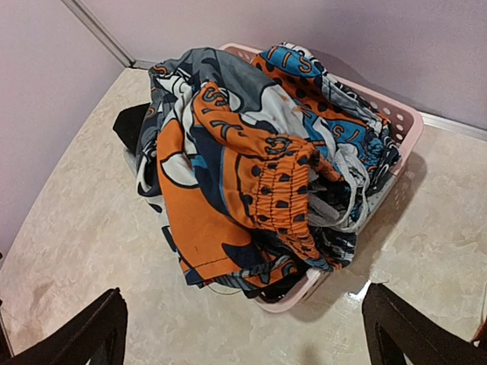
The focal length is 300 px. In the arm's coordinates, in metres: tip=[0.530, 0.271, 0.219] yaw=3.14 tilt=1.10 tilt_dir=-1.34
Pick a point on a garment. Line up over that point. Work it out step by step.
Garment: pixel (235, 147)
Going straight down, the gripper lands at: (336, 321)
Gap right in the picture: about -0.014 m
Gap up in the picture: about 0.089 m
Picture right, in the arm's axes = (cos(yaw), sin(yaw)) = (cos(3.14), sin(3.14)) = (-1.000, 0.002)
Picture up, in the arm's axes = (-sin(yaw), cos(yaw)) = (-0.002, -1.000)
Move = gap right * picture right + gap up * picture up = -0.014 * (-1.000, 0.002) + 0.089 * (-0.002, -1.000) = (0.014, -0.089) m
Goal = tip + move = (0.530, 0.271) + (0.014, -0.089) = (0.544, 0.182) m
Length of the move = sqrt(0.014^2 + (-0.089)^2) = 0.090 m
Already lined up (within 0.02 m)? 0.090 >= 0.02, so no
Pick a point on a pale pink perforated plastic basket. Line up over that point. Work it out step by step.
Pale pink perforated plastic basket: pixel (406, 120)
Going straight down, the gripper lands at: (336, 321)
Gap right in the picture: about 0.106 m
Gap up in the picture: about 0.152 m
Picture right, in the arm's axes = (cos(yaw), sin(yaw)) = (cos(3.14), sin(3.14)) = (-1.000, 0.002)
Picture up, in the arm's axes = (-sin(yaw), cos(yaw)) = (-0.002, -1.000)
Move = gap right * picture right + gap up * picture up = 0.106 * (-1.000, 0.002) + 0.152 * (-0.002, -1.000) = (-0.106, -0.152) m
Goal = tip + move = (0.530, 0.271) + (-0.106, -0.152) = (0.424, 0.119) m
Length of the move = sqrt((-0.106)^2 + (-0.152)^2) = 0.185 m
Already lined up (within 0.02 m)? 0.185 >= 0.02, so no
